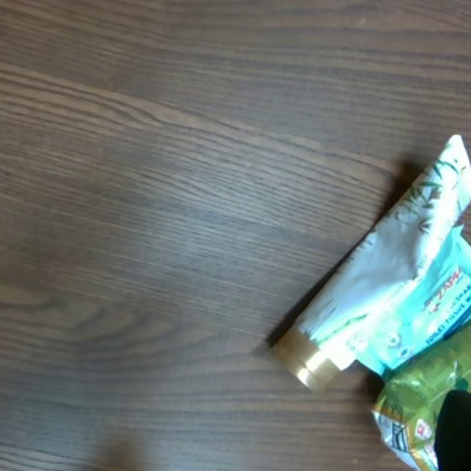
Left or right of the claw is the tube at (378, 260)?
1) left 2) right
2
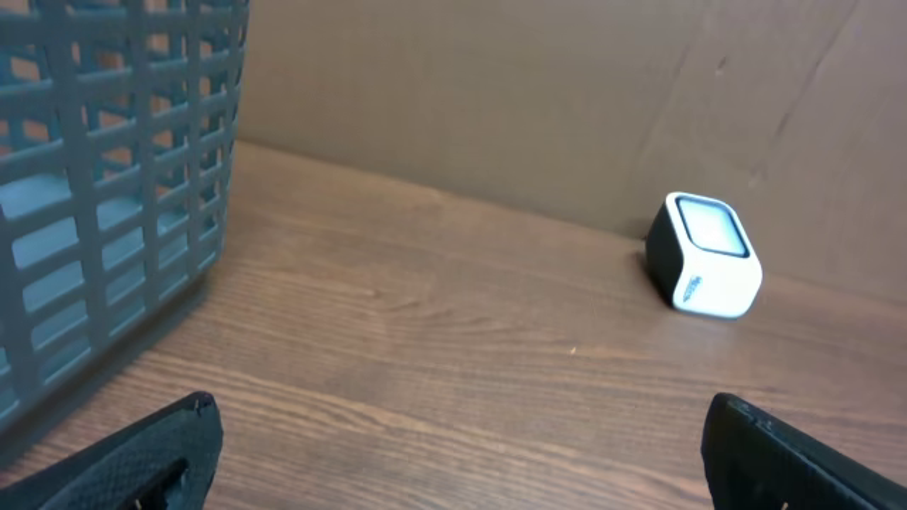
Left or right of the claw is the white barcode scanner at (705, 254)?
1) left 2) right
2
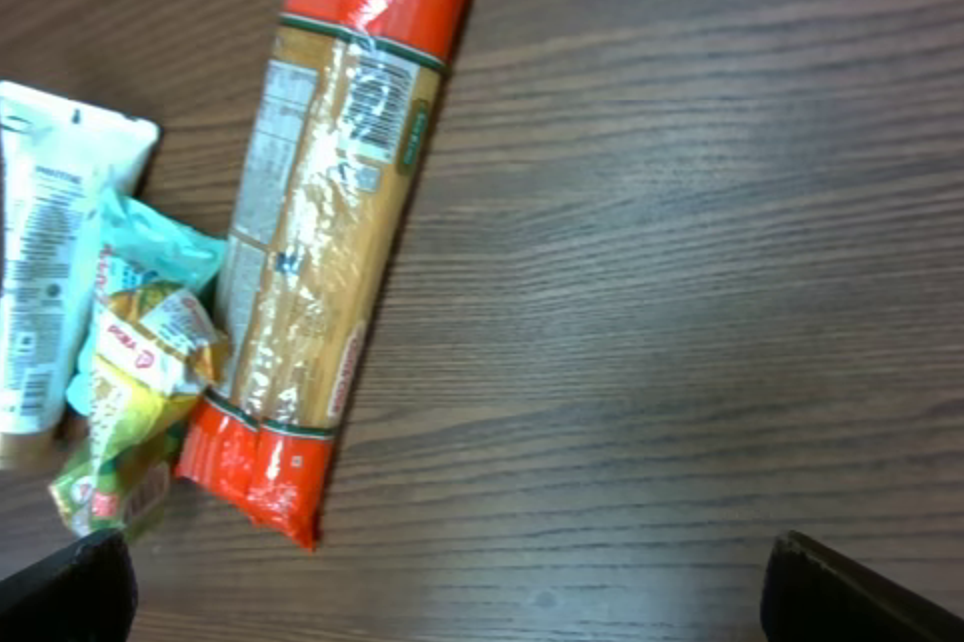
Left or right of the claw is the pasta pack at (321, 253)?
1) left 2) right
1
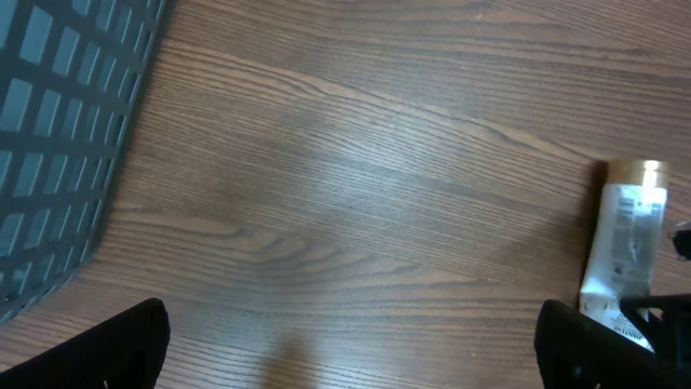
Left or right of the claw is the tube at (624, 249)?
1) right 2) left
1
